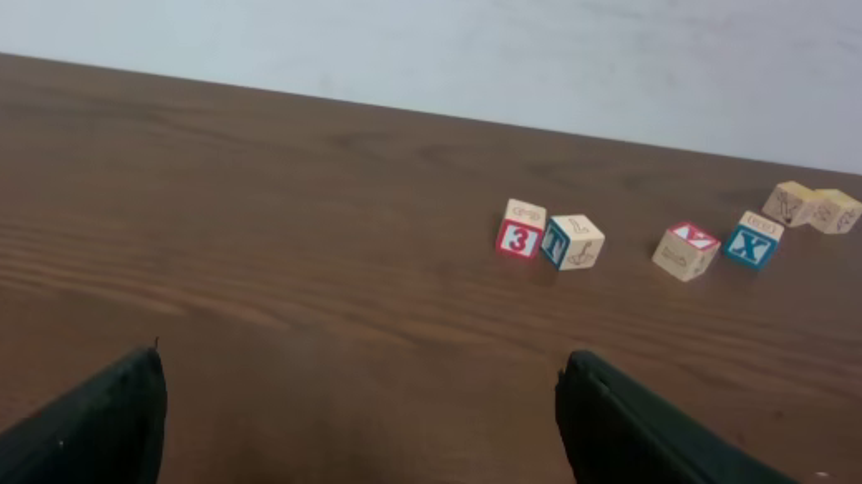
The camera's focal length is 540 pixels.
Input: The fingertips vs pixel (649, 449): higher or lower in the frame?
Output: The fingertips are higher in the frame.
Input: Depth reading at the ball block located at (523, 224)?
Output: Estimated at 0.390 m.
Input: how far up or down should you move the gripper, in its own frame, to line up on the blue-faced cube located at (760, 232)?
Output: The gripper should go 0.144 m down.
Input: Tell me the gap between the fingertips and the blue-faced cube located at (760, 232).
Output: About 0.447 m.
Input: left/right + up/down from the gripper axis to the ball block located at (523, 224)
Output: You'd move 0.116 m right and 0.124 m down.
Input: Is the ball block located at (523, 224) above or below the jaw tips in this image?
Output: The ball block located at (523, 224) appears above the jaw tips in the image.
